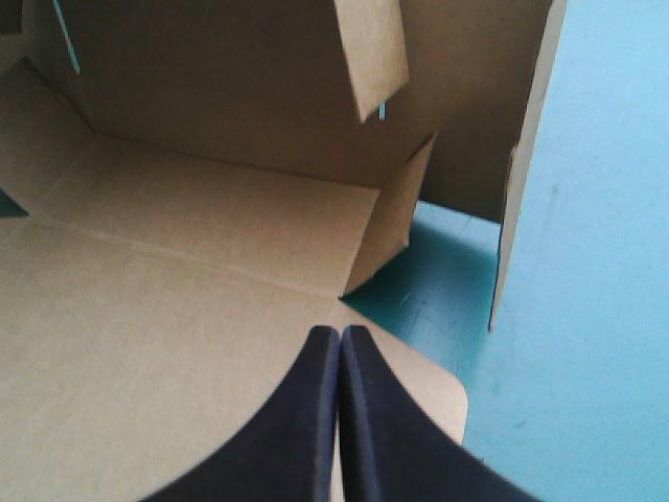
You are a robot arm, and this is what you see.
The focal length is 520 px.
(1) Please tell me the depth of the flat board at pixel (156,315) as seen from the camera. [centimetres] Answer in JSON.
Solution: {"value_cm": 37}
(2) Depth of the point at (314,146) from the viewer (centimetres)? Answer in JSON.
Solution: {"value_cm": 40}
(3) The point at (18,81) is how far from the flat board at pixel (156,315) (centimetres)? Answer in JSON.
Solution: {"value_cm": 22}
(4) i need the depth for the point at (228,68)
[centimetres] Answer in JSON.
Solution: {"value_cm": 37}
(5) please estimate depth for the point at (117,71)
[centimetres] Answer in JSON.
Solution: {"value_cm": 41}
